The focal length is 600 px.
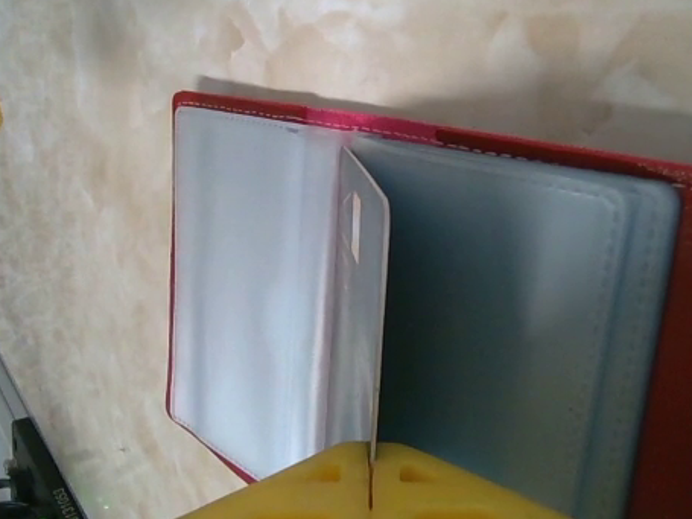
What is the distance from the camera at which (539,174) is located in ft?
0.28

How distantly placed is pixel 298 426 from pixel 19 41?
27.5cm

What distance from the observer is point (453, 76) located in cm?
10.7

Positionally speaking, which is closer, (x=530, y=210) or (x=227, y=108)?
(x=530, y=210)

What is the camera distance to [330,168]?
0.418 ft

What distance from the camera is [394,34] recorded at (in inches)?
4.59

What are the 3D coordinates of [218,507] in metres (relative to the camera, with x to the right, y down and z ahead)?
(-0.015, 0.029, 0.072)

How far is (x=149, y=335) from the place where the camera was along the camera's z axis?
0.754ft

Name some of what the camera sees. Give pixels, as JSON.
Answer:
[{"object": "clear sleeve", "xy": [359, 318]}]

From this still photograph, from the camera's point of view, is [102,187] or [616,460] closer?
[616,460]

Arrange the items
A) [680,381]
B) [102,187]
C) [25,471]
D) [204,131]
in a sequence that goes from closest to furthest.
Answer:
[680,381]
[204,131]
[102,187]
[25,471]

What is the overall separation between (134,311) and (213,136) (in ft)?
0.36

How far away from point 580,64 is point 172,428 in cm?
19.2

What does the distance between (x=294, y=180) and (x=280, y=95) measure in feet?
0.08

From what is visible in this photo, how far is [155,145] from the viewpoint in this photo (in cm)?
20.5

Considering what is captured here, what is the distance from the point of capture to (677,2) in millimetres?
78

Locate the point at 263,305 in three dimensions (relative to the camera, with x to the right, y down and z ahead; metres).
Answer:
(-0.021, 0.011, 0.153)

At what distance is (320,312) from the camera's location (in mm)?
137
